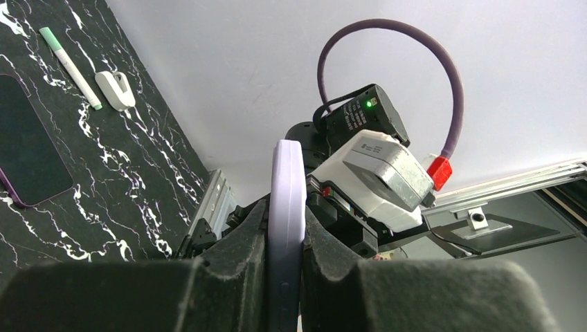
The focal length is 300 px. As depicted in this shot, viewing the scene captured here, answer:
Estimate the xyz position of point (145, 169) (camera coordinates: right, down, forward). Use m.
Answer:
(-0.256, 0.002, 0.536)

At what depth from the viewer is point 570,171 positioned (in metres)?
0.76

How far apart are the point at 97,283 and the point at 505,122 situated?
0.89 metres

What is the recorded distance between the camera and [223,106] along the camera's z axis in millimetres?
714

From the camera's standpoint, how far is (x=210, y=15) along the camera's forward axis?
0.61 metres

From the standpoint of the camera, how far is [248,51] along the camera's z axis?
2.128 feet

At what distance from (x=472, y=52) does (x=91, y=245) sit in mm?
774

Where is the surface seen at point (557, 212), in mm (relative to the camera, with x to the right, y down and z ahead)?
(2456, 399, 2693)

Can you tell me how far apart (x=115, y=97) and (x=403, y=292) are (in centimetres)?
56.0

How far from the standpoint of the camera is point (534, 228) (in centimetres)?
70.8

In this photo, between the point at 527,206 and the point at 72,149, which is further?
the point at 527,206

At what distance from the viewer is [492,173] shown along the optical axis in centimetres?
80.5

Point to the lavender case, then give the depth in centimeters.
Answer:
(287, 187), 10.7 centimeters

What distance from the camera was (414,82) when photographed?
26.37 inches

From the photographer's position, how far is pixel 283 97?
70.4 centimetres

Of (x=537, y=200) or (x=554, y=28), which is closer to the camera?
(x=554, y=28)

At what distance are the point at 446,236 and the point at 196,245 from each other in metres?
0.66

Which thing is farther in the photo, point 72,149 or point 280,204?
point 72,149
